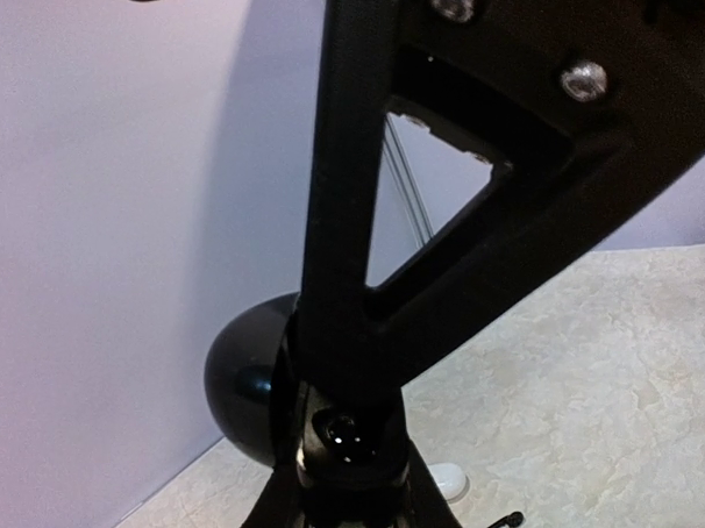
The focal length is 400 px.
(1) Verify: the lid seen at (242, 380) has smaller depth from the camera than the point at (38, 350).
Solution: yes
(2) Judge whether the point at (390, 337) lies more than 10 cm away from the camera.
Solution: no
